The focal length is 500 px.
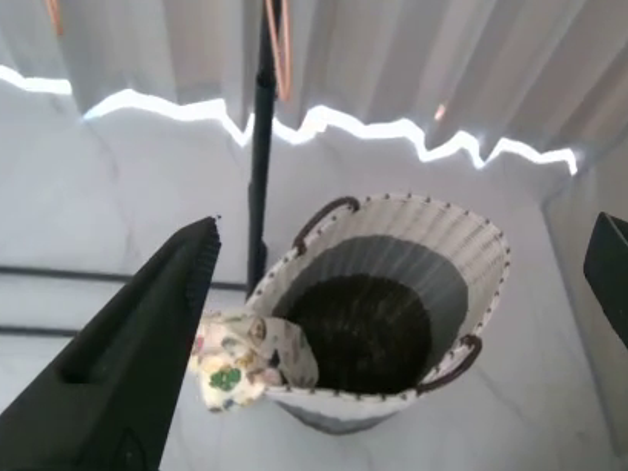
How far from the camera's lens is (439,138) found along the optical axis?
5.078ft

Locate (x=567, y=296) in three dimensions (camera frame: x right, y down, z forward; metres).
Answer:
(0.743, 0.180, 1.375)

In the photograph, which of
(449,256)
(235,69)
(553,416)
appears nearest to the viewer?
(449,256)

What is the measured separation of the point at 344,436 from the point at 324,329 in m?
0.248

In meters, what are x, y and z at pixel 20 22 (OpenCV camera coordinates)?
(-0.753, -0.553, 1.366)

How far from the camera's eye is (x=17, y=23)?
1.372m

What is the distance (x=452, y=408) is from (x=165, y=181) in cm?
95.1

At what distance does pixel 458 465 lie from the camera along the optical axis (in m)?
1.101

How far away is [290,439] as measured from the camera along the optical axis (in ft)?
3.579

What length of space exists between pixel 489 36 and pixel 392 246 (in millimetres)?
638

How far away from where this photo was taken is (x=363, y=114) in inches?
60.98

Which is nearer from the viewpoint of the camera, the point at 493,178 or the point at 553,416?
the point at 553,416

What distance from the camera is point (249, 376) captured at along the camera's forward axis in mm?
710

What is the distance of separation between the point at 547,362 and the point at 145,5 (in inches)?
55.05

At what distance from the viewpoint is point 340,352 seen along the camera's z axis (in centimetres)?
119.1

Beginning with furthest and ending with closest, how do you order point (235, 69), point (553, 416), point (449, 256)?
point (235, 69) → point (553, 416) → point (449, 256)

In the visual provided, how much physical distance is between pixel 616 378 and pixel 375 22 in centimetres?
111.4

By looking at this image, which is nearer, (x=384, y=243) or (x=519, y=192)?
(x=384, y=243)

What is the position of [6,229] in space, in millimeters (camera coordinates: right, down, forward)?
(-727, -14, 1257)

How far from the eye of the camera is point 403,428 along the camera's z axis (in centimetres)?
112.8

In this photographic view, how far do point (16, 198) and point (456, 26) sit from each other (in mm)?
1187

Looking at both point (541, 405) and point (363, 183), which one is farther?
point (363, 183)

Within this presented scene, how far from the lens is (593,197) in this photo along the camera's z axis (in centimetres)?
138.1
